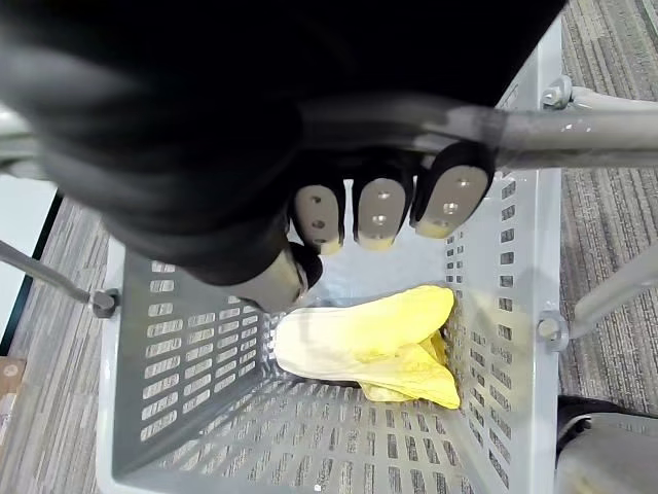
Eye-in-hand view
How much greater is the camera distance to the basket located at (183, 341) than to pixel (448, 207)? about 0.186 m
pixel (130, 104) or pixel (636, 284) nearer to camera pixel (130, 104)
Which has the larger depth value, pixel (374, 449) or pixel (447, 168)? pixel (374, 449)
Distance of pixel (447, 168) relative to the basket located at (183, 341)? about 0.263 m
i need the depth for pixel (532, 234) about 0.155 m
